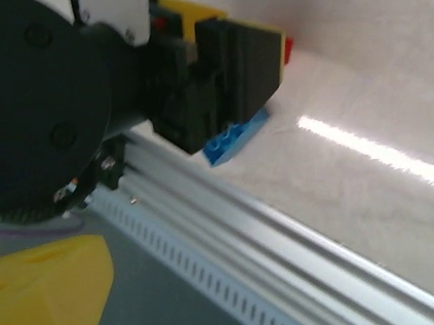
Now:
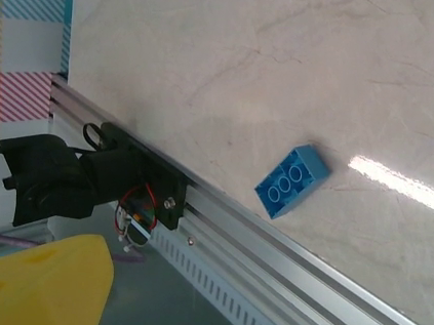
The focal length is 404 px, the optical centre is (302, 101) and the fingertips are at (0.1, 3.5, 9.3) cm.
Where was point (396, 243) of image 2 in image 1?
[335, 180]
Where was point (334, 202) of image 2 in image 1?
[274, 145]
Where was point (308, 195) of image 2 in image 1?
[248, 140]
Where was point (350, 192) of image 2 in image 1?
[288, 135]
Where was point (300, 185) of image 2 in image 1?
[239, 129]
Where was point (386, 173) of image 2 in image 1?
[322, 113]
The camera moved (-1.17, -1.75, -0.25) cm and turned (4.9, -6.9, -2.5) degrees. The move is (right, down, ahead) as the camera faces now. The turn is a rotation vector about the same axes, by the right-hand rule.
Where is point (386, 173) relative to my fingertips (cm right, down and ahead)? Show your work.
In image 1: (322, 113)
Lens distortion: small
Without the rotation = (322, 113) rotated by (-4.9, 6.9, 2.5) degrees = (370, 150)
Disparity in y = 150 - 173 = -23 px
Pixels from centre = 150 - 101 = 49 px
Depth = (focal length * move down - pixels from centre * move ahead) / disparity = (404 * (-1.75) - 49 * (-0.25)) / (-23) = (-707 - (-12.25)) / (-23) = -694.75 / (-23) = 30.2 cm
Right of the camera = (x - centre x) * depth / focal length = (386 - 302) * 30.2 / 404 = 6.3 cm
Down from the camera = (y - centre y) * depth / focal length = (173 - 101) * 30.2 / 404 = 5.4 cm
From the fingertips = (right, down, depth) - fingertips = (6.3, 5.4, 30.2) - (0.1, 3.5, 9.3) = (6.2, 1.9, 20.9) cm
Would the fingertips close on that exact spot? no
